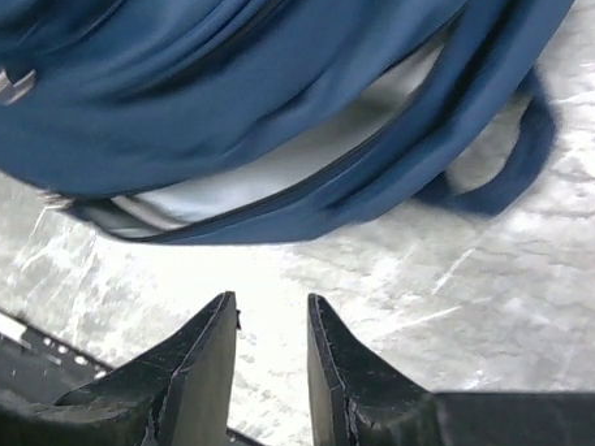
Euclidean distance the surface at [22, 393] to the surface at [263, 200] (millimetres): 222
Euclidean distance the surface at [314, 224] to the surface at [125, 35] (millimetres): 113
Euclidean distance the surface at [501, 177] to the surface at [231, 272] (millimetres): 151
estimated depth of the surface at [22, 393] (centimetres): 31.4
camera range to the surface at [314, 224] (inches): 9.0
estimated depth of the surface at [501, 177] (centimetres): 25.7
